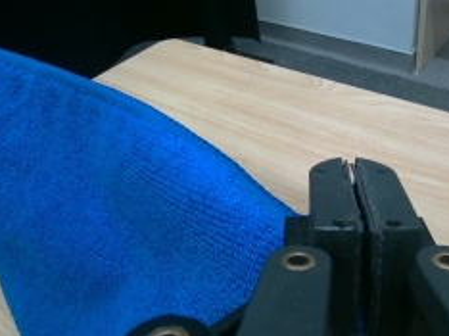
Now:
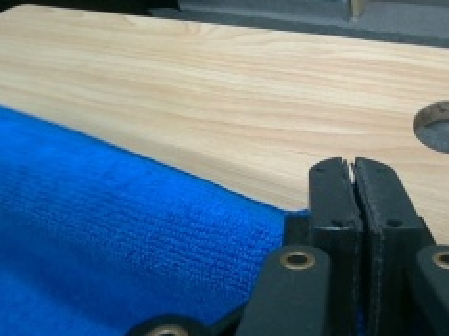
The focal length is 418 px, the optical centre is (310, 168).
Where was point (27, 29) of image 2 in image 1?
[180, 61]
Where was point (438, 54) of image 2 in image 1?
out of view
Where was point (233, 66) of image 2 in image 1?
[350, 119]
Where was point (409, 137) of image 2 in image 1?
out of view
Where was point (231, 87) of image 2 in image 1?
[349, 135]
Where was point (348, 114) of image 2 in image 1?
[442, 171]
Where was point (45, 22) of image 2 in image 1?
[193, 57]
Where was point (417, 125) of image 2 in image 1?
out of view
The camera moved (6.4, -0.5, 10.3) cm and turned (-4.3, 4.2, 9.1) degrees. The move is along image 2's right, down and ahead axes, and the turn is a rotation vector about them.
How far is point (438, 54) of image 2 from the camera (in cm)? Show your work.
In image 1: out of view, so can't triangulate
Depth: about 31.7 cm
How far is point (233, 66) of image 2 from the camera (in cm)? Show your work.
In image 1: (350, 119)
Lens distortion: small
Without the rotation = (350, 119) rotated by (4.3, -4.2, -9.1) degrees = (309, 84)
Parallax in x = 309 - 233 = 76 px
Pixels from centre = 309 - 310 = -1 px
Depth = (focal length * move right - pixels from centre * move ahead) / parallax = (418 * 6.4 - (-1) * 10.3) / 76 = (2675.2 - (-10.3)) / 76 = 2685.5 / 76 = 35.3 cm
